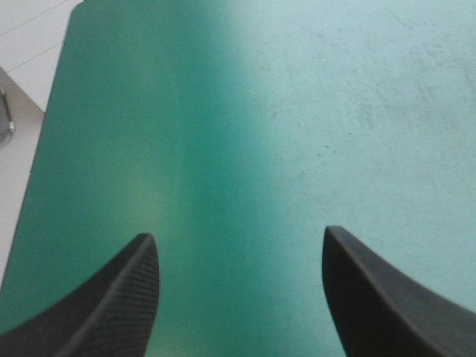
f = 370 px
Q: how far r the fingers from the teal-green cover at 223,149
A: About 31.8 centimetres.
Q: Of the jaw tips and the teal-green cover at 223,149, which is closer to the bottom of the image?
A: The jaw tips.
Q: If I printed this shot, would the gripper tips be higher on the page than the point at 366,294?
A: Yes.
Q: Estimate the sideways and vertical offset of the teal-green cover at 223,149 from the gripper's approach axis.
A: Left by 1.3 centimetres, then down by 7.0 centimetres.
